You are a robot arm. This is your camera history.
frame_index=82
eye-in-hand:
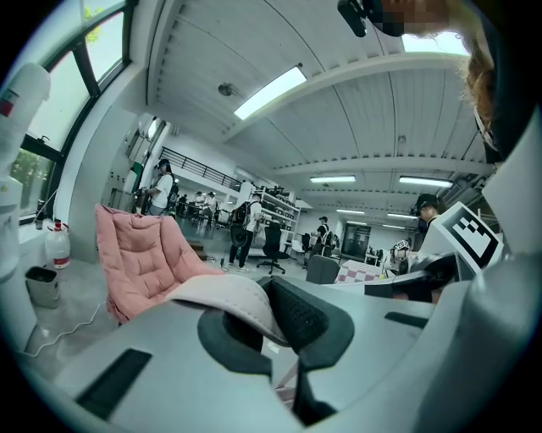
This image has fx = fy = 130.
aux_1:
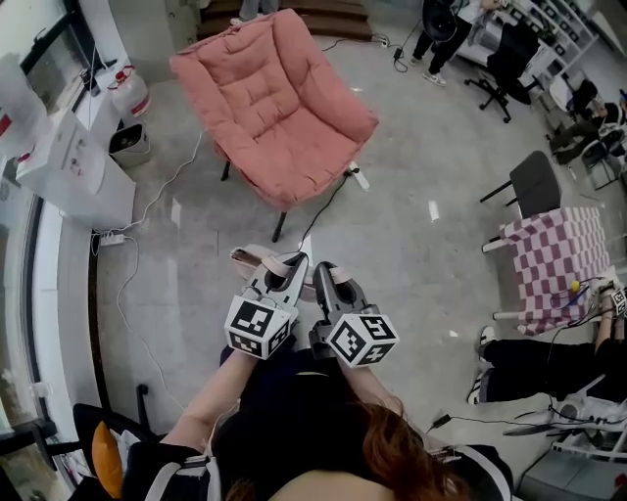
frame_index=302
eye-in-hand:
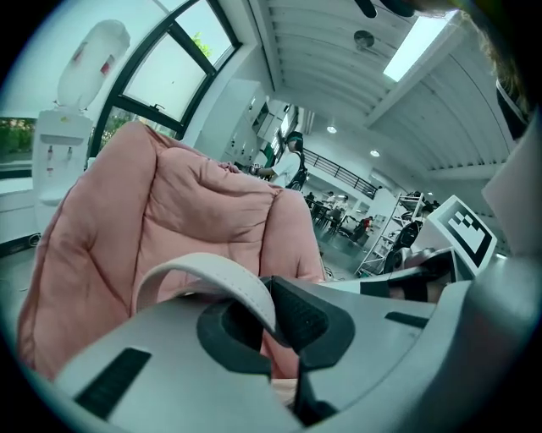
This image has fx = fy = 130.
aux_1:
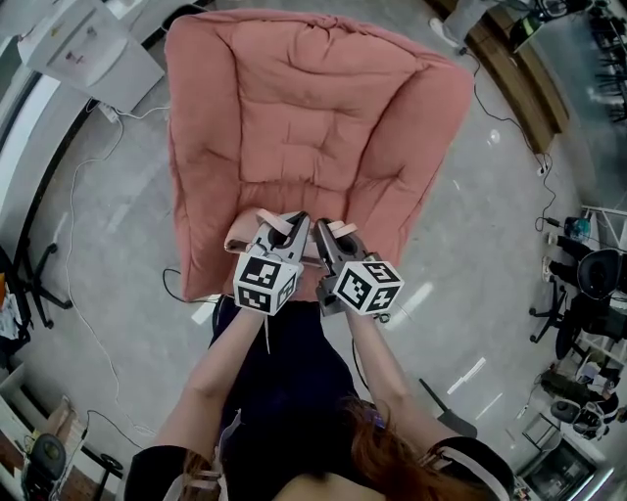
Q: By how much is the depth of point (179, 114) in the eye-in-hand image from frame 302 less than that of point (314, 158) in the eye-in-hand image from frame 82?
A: 6.3 feet.
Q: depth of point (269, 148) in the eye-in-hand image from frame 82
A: 10.0 feet.
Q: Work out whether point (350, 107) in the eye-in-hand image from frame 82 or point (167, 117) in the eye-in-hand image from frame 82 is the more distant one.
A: Point (167, 117) in the eye-in-hand image from frame 82.
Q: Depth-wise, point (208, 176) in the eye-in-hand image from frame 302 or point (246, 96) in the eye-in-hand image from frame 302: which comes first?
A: Point (208, 176) in the eye-in-hand image from frame 302.
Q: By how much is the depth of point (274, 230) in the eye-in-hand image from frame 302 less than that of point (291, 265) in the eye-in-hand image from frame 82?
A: 10.6 feet.
